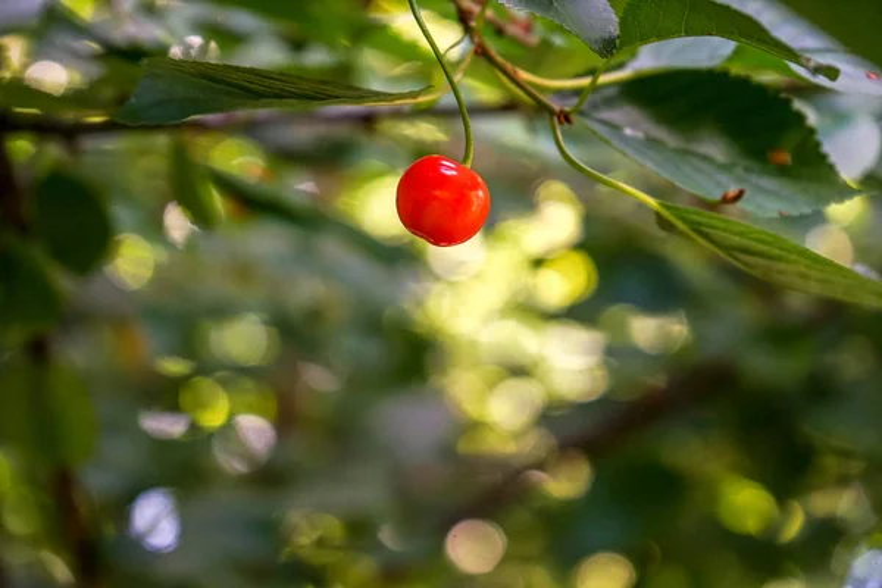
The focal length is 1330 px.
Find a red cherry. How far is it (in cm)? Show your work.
Location: (441, 200)
Edges: (402, 177), (482, 225)
Span in pixels = sqrt((482 - 402)**2 + (225 - 177)**2) = 93 px
Physical span ~ 1.9 cm
Distance = focal length * physical span / span in pixels = 1330 * 1.9 / 93 = 27.2 cm
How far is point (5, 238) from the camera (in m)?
0.396
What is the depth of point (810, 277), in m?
0.271
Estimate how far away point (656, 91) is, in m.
0.308
